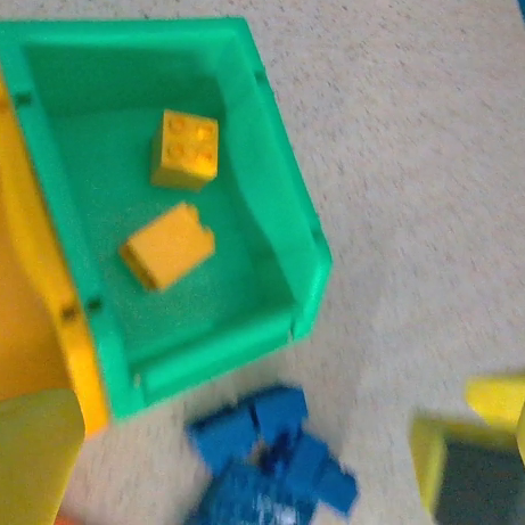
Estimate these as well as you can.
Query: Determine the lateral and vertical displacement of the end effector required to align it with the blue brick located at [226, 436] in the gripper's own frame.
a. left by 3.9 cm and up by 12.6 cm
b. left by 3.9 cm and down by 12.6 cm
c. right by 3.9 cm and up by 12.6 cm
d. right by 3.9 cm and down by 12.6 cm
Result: b
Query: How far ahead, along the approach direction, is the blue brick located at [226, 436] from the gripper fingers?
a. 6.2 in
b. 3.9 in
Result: b
